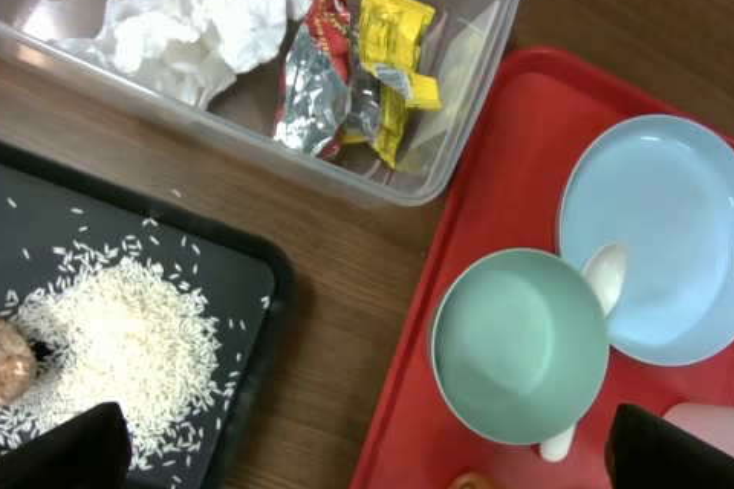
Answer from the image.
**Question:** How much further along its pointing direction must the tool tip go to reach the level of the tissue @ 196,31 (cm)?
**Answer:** 21.9 centimetres from the fingertips.

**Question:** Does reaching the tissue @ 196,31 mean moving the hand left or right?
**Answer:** That's left.

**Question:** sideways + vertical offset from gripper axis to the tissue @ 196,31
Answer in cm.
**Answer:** It's 9.4 centimetres left and 6.3 centimetres up.

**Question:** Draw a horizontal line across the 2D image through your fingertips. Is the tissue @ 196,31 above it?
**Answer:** Yes.

